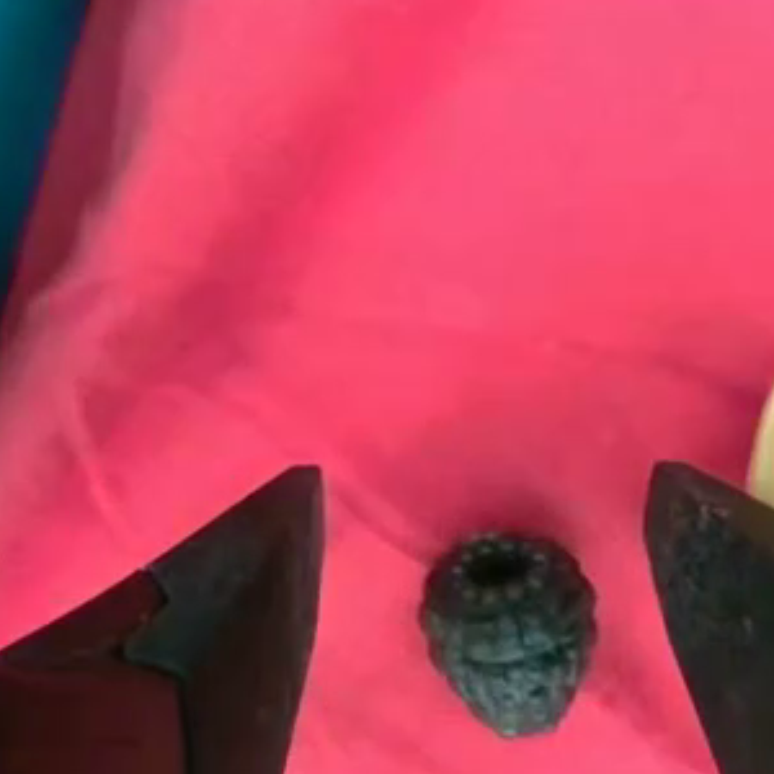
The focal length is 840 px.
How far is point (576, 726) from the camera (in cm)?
12.2
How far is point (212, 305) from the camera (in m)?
0.126
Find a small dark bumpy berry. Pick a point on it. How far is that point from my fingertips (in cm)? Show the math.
Where the fingertips would meet: at (464, 501), depth ≈ 11.0 cm
Small dark bumpy berry: at (509, 605), depth ≈ 11.2 cm
Ahead = object depth - fingertip depth = 11.2 - 11.0 = 0.2 cm
Right of the fingertips ≈ 0.6 cm
Down from the fingertips ≈ 1.4 cm
Total distance = √(ahead² + right² + down²) = √(0.2² + 0.6² + 1.4²) = 1.5 cm
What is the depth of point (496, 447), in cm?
12.3
